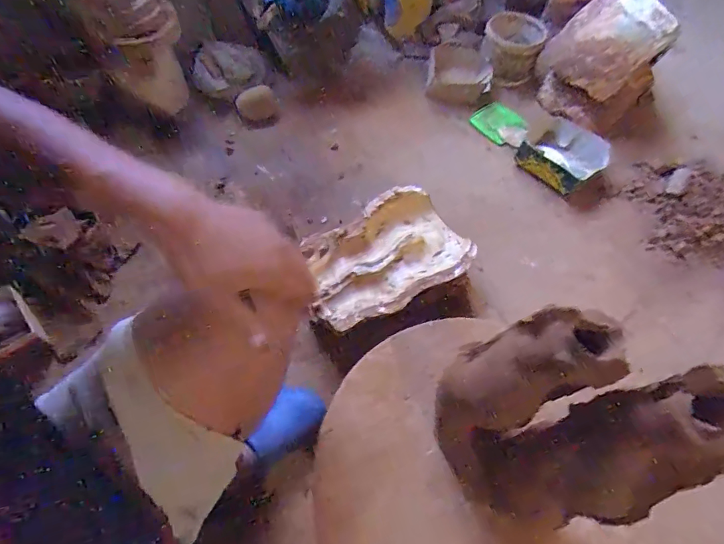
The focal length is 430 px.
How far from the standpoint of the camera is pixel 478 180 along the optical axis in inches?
45.82

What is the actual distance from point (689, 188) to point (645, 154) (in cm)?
15.4

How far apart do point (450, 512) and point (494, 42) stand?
1.283m

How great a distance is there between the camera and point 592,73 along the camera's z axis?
1132 mm

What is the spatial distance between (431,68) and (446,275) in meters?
0.766

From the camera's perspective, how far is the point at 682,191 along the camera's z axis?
1.091 m

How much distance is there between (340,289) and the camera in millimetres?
822

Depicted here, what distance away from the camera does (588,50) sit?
1118 millimetres

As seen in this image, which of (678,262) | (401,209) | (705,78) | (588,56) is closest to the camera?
(401,209)

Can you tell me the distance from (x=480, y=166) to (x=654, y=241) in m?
0.464

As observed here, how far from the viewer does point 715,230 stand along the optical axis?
3.385 feet

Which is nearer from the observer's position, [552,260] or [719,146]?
[552,260]

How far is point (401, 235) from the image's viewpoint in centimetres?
90.1

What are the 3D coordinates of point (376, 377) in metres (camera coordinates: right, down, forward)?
(0.021, 0.140, 0.580)

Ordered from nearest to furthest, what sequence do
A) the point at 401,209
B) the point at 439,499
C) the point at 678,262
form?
the point at 439,499
the point at 401,209
the point at 678,262

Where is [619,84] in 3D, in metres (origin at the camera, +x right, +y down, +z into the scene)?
(0.704, -0.511, 1.154)

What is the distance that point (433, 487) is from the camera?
0.527 m

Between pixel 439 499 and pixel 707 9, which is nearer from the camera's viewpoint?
pixel 439 499

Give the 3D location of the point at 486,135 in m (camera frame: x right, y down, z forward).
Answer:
(0.357, -0.391, 1.216)

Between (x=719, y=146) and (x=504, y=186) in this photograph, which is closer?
(x=504, y=186)

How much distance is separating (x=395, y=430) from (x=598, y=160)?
3.124 ft

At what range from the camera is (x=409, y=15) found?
1.303 meters

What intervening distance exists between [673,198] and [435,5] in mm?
885
